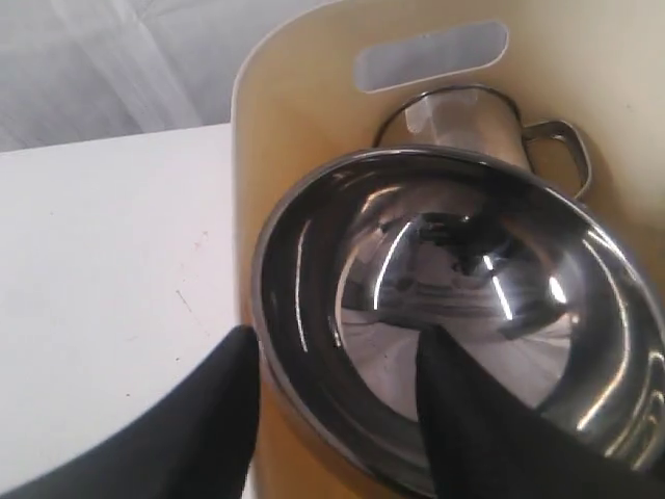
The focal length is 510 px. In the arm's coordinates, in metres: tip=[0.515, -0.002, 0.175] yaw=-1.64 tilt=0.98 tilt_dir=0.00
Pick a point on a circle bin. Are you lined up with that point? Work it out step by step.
Circle bin: pixel (583, 62)
Spot straight below the gripper: (372, 487)
Error right in the image ≈ 0.112 m
Error up in the image ≈ 0.159 m
Image right, in the arm's axes = (cos(yaw), sin(yaw)) = (cos(-1.64), sin(-1.64)) = (-0.069, -0.998)
Image up, in the arm's axes = (-sin(yaw), cos(yaw)) = (0.998, -0.069)
Move = error right * image right + error up * image up = 0.112 * (-0.069, -0.998) + 0.159 * (0.998, -0.069) = (0.151, -0.123) m
New position = tip + move = (0.515, -0.002) + (0.151, -0.123) = (0.666, -0.125) m
Distance to move = sqrt(0.151^2 + (-0.123)^2) = 0.195 m
Lined up (within 0.02 m)? 0.195 >= 0.02, so no
